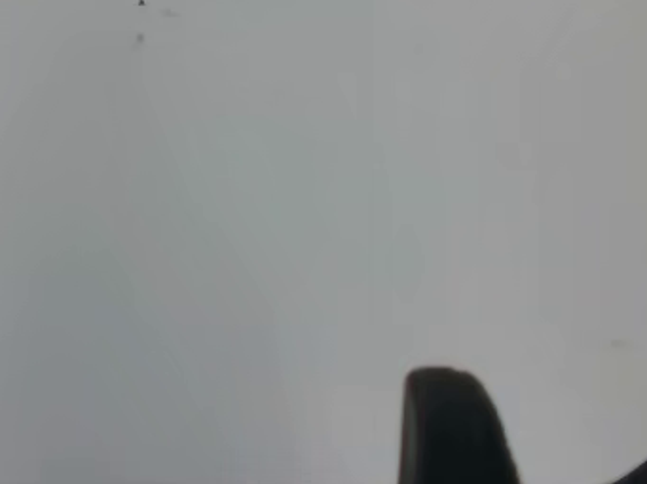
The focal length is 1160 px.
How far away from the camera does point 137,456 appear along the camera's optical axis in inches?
18.17

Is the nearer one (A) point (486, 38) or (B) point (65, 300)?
(B) point (65, 300)

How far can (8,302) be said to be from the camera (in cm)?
48.4

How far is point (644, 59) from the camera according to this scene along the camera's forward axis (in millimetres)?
553

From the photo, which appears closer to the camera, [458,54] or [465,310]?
[465,310]

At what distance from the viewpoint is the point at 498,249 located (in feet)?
1.668

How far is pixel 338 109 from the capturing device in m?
0.532

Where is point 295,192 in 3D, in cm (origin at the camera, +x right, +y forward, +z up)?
(-1.2, 51.3, 2.2)

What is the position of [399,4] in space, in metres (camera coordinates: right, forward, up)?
(0.036, 0.558, 0.114)

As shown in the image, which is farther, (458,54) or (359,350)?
(458,54)

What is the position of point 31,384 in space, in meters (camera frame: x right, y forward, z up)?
(-0.119, 0.470, -0.058)

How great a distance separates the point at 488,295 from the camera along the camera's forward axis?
0.499 metres

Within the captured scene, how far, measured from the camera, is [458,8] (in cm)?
55.9

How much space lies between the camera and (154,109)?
1.726 ft

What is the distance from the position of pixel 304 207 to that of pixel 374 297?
0.051 m

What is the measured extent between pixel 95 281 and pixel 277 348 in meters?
0.083

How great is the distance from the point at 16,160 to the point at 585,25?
273mm

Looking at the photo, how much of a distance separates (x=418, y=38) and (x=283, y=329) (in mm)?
159

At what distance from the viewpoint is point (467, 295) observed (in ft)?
1.636

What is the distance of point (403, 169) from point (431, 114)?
0.032 m

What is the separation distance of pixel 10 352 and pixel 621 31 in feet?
1.039
